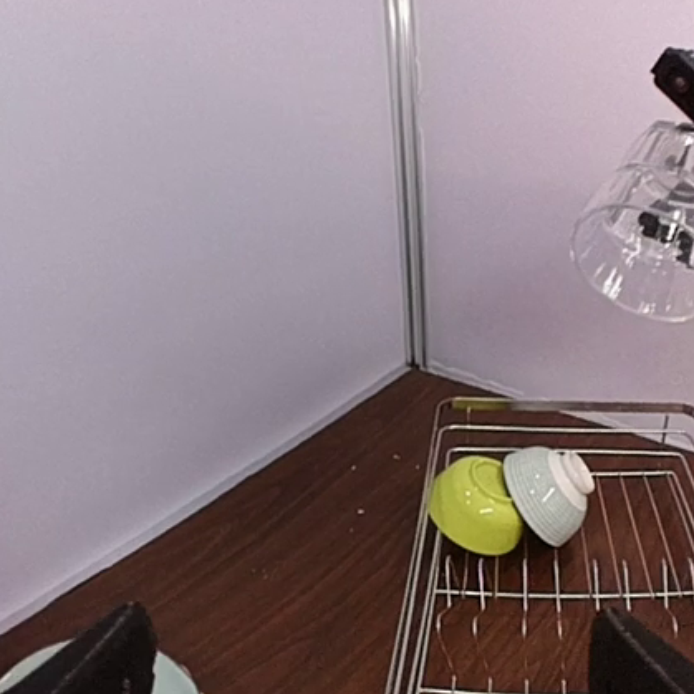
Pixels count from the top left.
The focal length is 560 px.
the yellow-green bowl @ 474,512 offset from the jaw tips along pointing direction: 33.6 cm
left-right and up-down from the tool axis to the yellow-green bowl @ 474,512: Right 9.8 cm, down 25.6 cm
